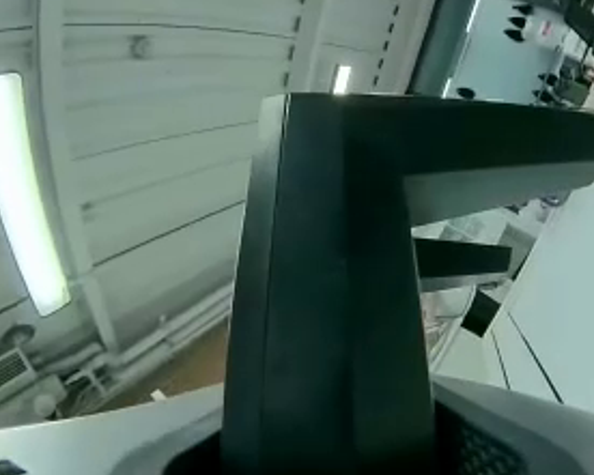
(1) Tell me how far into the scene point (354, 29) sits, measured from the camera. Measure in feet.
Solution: 10
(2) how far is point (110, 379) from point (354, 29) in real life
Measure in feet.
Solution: 12
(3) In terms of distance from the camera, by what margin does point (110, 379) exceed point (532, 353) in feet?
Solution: 6
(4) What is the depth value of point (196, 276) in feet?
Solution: 10
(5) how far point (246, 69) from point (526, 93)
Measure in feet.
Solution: 11
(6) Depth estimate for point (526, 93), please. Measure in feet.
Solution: 10
